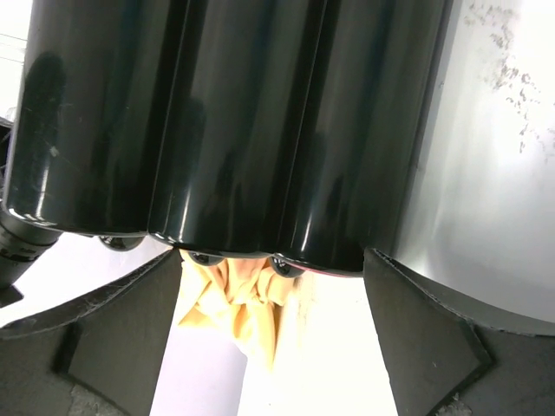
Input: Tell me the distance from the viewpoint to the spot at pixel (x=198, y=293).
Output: roughly 338 millimetres
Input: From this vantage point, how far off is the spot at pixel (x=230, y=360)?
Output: roughly 567 millimetres
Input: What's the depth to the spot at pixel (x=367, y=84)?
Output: roughly 141 millimetres
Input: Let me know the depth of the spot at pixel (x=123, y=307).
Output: roughly 91 millimetres
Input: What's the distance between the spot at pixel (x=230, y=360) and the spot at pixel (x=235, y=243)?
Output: roughly 491 millimetres
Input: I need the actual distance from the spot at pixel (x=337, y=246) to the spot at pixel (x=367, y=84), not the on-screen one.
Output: roughly 69 millimetres
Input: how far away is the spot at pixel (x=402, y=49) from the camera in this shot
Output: roughly 141 millimetres
